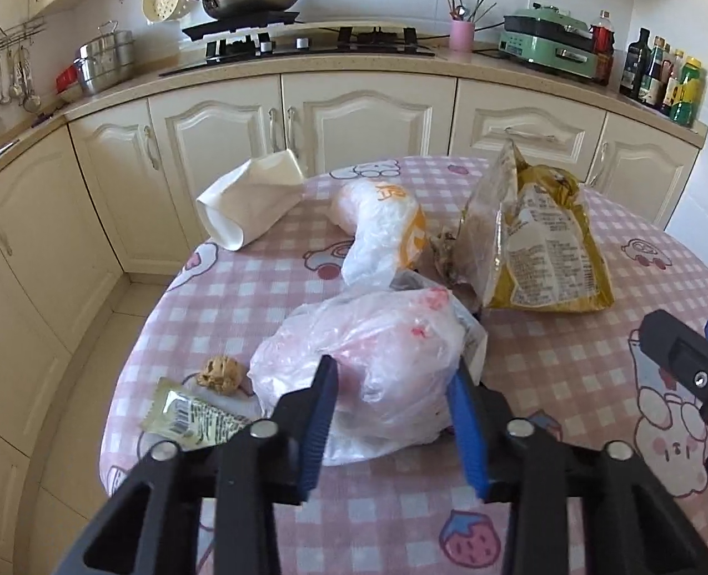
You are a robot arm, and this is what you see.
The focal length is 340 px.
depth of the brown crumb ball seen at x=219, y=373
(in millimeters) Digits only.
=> 172
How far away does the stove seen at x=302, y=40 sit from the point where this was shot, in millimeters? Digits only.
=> 694
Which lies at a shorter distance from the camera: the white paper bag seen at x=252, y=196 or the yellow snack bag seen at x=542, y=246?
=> yellow snack bag
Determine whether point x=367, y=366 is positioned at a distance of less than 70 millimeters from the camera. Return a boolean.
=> false
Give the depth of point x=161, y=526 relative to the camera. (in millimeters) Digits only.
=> 48
